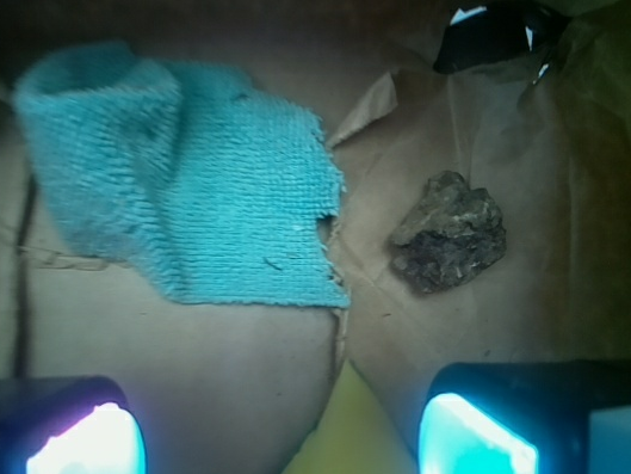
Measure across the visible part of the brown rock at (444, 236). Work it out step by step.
Physical size ≈ 3.0 cm
Edge pixels: (409, 212), (488, 267)
Apparent size = √((488 − 409)² + (267 − 212)²) = 96 px
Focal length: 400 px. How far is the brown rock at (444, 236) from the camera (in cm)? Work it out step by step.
Distance = focal length × physical size ÷ apparent size = 400 × 3.0 ÷ 96 = 12.5 cm
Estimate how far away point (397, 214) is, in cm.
13.9
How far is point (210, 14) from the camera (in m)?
0.126
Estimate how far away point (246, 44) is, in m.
0.134
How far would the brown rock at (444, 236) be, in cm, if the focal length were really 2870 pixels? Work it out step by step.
Distance = focal length × physical size ÷ apparent size = 2870 × 3.0 ÷ 96 = 89.7 cm
